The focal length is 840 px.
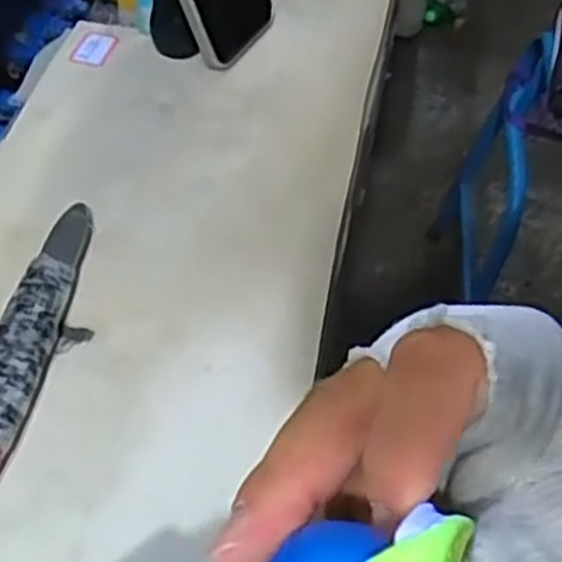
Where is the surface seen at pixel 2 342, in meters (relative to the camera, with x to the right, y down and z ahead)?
(-0.135, 0.030, 0.402)

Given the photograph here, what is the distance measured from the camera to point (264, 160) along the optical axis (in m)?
0.52

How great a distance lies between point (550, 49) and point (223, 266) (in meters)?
0.77

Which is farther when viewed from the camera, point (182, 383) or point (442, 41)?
point (442, 41)

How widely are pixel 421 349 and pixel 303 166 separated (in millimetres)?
330

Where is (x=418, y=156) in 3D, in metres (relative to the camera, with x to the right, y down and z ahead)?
(0.251, -0.228, 1.540)

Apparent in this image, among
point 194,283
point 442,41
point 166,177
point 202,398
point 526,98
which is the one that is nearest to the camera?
point 202,398

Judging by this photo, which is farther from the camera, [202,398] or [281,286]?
[281,286]

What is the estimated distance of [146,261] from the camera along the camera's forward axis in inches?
18.19

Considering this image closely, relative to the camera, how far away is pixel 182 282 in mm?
453

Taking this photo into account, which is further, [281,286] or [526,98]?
[526,98]

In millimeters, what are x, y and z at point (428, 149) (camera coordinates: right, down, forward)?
(269, -242, 1542)

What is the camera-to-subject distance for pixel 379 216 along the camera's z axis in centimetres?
154.6

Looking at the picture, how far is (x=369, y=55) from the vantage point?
621 mm

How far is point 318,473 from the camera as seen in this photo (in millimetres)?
200

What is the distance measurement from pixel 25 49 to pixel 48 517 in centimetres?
44.6

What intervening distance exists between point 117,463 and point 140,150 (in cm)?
21.3

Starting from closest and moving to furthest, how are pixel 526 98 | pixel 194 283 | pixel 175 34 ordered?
pixel 194 283, pixel 175 34, pixel 526 98

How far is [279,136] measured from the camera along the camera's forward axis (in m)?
0.53

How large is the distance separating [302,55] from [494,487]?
0.42m

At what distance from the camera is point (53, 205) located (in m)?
0.49

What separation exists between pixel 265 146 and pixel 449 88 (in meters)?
1.25

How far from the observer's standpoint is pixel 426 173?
5.088 feet
